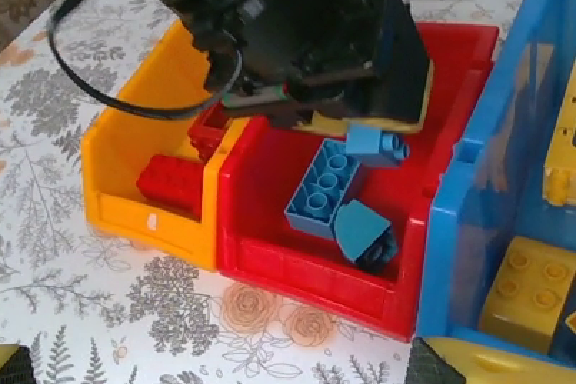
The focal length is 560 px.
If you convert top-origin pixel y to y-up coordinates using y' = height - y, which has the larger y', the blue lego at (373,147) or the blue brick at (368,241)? The blue lego.
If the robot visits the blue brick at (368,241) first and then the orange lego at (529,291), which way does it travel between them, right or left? Right.
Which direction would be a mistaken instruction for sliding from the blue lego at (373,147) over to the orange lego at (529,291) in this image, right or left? Left.
